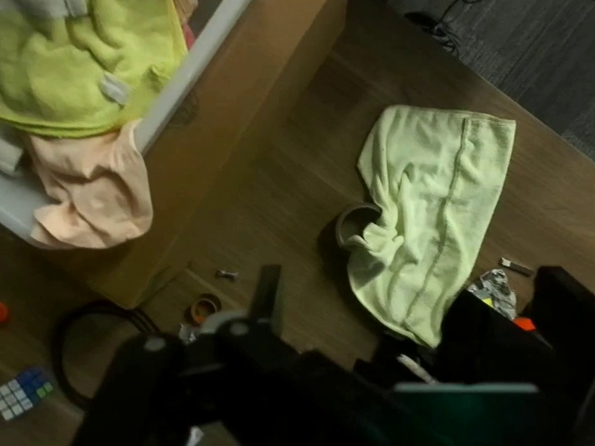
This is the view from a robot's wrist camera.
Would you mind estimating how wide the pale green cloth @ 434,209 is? Approximately 19.9 cm.
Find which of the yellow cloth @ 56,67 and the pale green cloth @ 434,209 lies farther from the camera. It's the pale green cloth.
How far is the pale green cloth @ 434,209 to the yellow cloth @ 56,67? Roughly 56.9 cm in a straight line.
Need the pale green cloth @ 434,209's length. I'd put the pale green cloth @ 434,209 at 36.6 cm.
